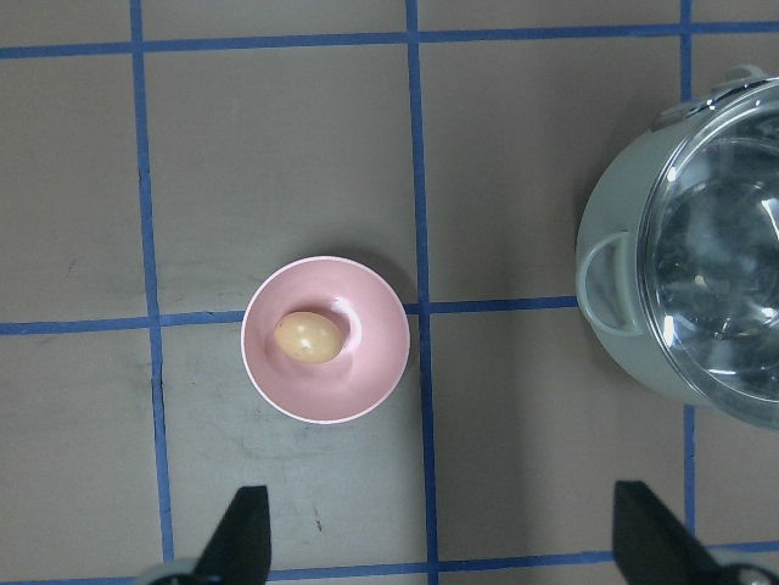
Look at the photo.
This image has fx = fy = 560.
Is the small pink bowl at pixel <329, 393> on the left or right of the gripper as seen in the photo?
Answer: left
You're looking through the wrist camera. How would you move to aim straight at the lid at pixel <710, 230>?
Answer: right by 247 mm, up by 77 mm
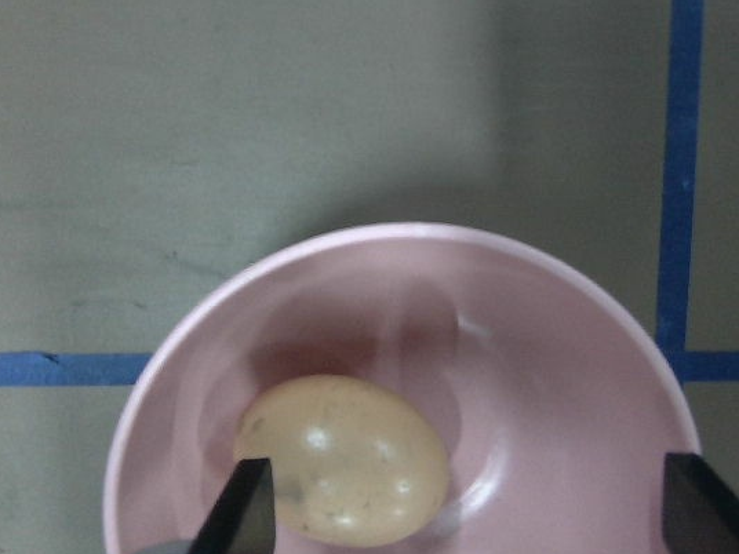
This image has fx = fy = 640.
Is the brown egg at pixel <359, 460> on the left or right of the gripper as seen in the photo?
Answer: left
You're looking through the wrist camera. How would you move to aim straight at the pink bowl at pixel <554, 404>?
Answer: right by 28 mm, up by 9 mm
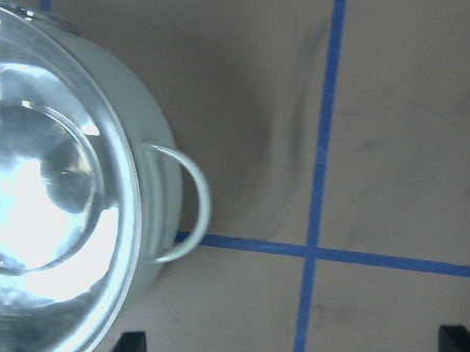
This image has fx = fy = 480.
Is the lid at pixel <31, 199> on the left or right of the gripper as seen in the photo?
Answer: left
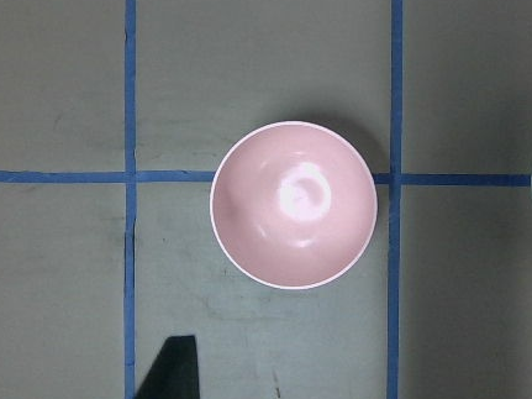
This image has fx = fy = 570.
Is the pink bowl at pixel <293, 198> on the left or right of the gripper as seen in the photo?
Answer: left
